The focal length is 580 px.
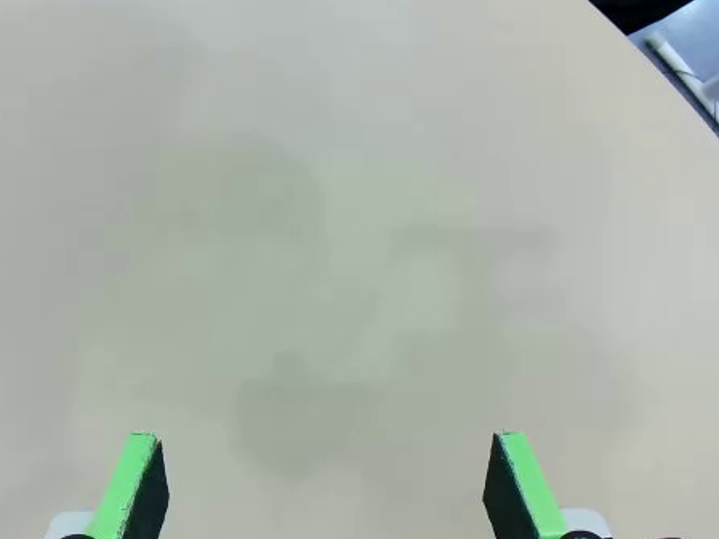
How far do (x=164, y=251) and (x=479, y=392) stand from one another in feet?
0.55

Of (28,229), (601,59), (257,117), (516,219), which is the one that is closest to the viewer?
(28,229)

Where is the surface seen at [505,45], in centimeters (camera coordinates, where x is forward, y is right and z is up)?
(32.1, 8.8, 13.3)

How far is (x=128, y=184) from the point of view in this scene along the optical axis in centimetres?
25.2

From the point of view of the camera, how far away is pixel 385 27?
0.30 meters

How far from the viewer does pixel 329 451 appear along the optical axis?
0.843 feet

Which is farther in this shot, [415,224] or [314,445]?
[415,224]

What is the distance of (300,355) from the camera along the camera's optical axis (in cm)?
26.1

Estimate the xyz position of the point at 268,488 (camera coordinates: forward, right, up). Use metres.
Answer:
(0.247, -0.040, -0.099)

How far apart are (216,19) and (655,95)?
0.945 ft

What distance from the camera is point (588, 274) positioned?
1.017ft

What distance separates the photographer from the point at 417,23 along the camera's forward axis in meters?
0.31

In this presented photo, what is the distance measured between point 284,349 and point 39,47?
19.8cm

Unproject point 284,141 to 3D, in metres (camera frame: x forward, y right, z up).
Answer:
(0.275, -0.036, 0.062)

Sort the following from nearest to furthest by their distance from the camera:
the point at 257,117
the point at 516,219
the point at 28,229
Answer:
the point at 28,229, the point at 257,117, the point at 516,219

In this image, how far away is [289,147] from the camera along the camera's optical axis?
0.28 metres

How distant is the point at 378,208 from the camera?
0.28 metres

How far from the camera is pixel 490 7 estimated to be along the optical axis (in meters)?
0.32

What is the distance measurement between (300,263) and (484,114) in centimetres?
13.3

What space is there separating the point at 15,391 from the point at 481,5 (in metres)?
0.33

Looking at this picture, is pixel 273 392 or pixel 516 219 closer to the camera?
pixel 273 392

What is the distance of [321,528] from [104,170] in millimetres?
196

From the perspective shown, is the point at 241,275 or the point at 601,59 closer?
the point at 241,275
